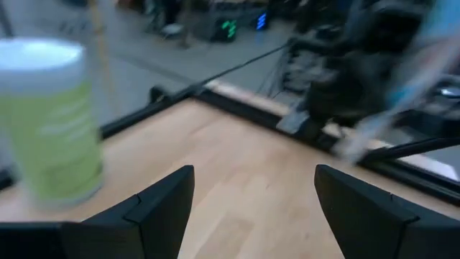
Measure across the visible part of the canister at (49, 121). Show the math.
True span ≈ 23.1 cm
Endpoints: (44, 38), (55, 208)
Span in the image = √((55 − 44)² + (208 − 38)²) = 170 px
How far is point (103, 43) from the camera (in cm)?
361.4
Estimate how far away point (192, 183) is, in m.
0.104
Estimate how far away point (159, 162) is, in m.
0.449
